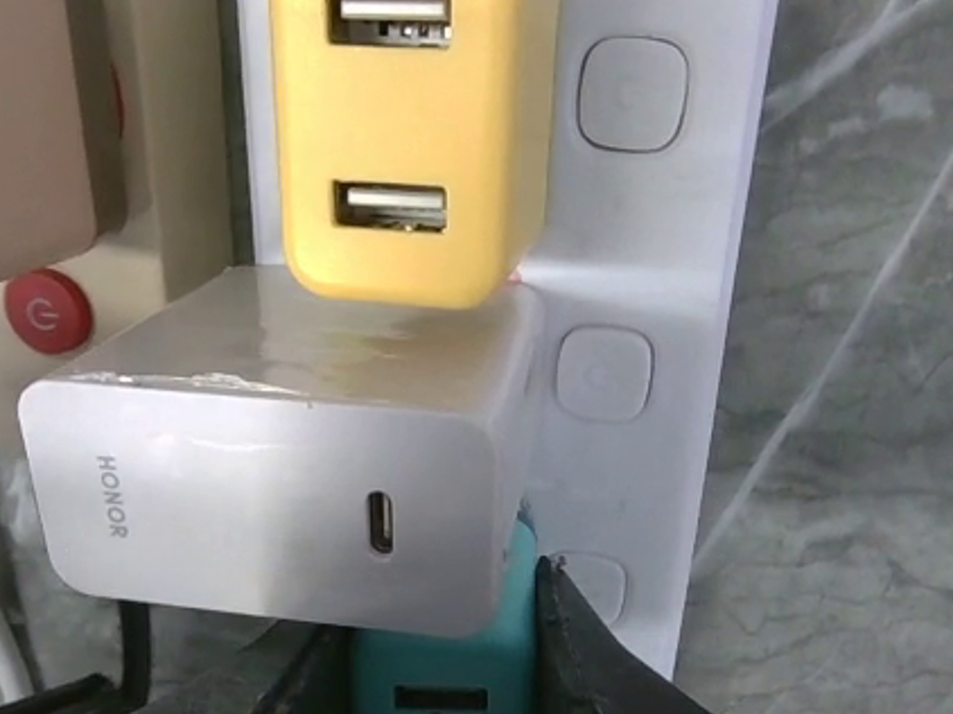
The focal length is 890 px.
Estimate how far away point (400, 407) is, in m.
0.093
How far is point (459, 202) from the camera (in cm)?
9.3
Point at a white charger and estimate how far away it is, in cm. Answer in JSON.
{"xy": [285, 453], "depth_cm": 9.6}
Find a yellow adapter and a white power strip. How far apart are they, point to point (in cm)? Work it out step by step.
Yellow adapter: pixel (409, 41), depth ≈ 8.6 cm
White power strip: pixel (667, 30), depth ≈ 12.5 cm
Gap in the image plane ≈ 3.9 cm
Depth gap = 12.5 - 8.6 = 3.9 cm
Straight-line distance = sqrt(gap in the image plane^2 + depth gap^2) = sqrt(3.9^2 + 3.9^2) = 5.5 cm
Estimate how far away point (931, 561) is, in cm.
18.0
